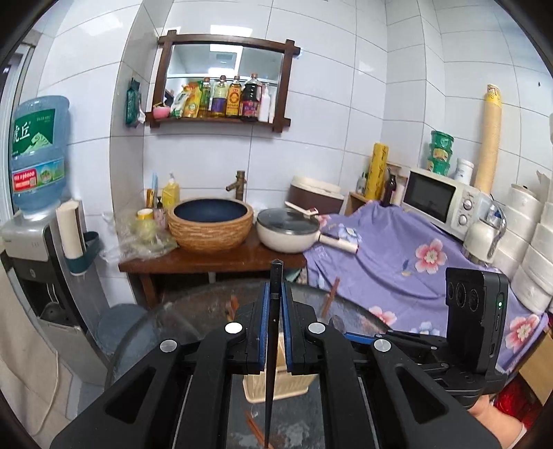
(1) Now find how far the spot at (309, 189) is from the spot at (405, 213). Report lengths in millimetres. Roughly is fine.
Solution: 534 millimetres.
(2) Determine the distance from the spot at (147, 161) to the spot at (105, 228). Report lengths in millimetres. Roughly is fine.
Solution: 472 millimetres.
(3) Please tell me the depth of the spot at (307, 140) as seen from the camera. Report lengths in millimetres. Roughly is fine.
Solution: 1149 millimetres.
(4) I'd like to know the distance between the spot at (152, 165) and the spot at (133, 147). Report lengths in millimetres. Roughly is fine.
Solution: 196 millimetres.
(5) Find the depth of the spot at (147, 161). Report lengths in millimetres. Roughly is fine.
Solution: 941 millimetres.
